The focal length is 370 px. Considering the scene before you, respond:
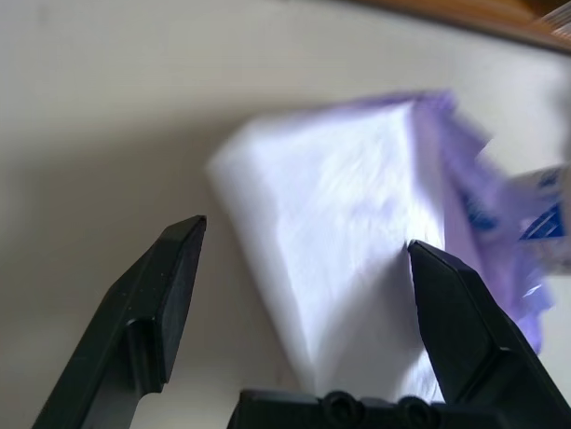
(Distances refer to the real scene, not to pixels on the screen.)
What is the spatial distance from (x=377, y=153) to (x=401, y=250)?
33mm

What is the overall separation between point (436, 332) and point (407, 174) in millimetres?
56

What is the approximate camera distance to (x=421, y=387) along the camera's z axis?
99 mm

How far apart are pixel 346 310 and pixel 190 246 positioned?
4.4 cm

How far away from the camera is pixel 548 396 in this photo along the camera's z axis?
63 mm

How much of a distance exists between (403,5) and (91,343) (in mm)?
206

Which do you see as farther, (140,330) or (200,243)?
(200,243)

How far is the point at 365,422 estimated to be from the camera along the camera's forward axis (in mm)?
61

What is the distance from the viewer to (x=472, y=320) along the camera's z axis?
78 millimetres

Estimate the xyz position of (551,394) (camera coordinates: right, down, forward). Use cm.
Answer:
(4.7, 3.2, 6.3)

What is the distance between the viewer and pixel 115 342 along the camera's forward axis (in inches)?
2.49

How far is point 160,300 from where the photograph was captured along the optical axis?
7.1 centimetres

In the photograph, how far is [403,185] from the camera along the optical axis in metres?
0.12

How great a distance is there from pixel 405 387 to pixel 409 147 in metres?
0.08

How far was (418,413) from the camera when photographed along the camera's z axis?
6.4 cm

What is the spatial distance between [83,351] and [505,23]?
28.6 centimetres

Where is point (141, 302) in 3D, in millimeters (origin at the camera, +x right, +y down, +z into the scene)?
(-28, 17, 70)

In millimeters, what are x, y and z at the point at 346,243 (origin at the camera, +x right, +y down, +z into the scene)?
(18, 8, 105)

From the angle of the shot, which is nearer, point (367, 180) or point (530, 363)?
point (530, 363)

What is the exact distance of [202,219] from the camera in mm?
95

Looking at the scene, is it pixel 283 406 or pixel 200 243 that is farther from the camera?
pixel 200 243
